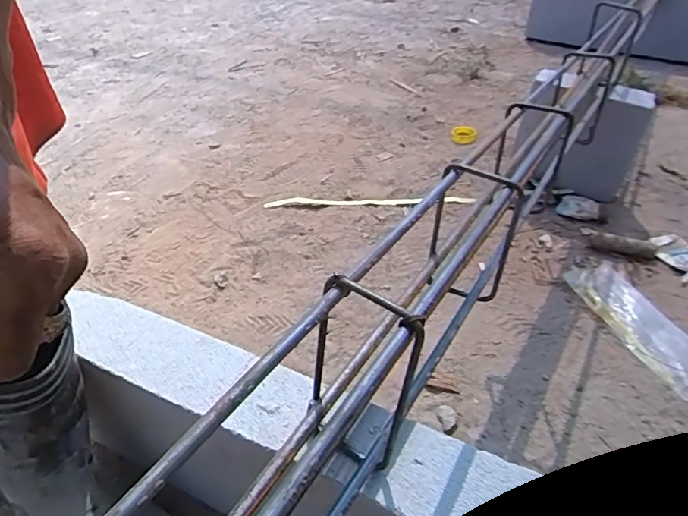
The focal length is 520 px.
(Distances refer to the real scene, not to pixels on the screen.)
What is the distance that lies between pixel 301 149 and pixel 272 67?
61.8 cm

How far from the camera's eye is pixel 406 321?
308mm

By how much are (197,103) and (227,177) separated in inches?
20.20

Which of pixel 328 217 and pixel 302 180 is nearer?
pixel 328 217

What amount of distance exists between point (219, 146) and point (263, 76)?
48.4cm

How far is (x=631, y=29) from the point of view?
981 mm

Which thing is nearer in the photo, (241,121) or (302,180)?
(302,180)

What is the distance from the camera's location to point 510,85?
1495 millimetres

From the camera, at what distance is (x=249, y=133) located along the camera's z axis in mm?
1249

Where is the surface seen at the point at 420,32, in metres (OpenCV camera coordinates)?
(0.290, -0.862, 1.984)

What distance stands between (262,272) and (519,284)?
420 mm

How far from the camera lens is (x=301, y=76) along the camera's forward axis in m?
1.612

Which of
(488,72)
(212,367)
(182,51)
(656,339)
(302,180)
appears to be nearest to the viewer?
(212,367)

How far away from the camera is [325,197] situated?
1048 mm

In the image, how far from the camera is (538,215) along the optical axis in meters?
0.977

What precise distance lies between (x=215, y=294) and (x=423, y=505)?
547 millimetres

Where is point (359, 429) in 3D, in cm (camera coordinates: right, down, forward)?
(1.2, 13.6, 41.0)

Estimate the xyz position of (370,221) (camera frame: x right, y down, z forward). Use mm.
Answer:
(49, -68, 973)

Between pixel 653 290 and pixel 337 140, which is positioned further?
pixel 337 140

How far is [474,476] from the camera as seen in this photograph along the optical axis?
376mm

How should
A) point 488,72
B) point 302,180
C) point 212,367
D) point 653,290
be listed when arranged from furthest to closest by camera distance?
point 488,72, point 302,180, point 653,290, point 212,367

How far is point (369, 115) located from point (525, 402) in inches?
35.74

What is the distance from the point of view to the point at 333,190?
106.5 centimetres
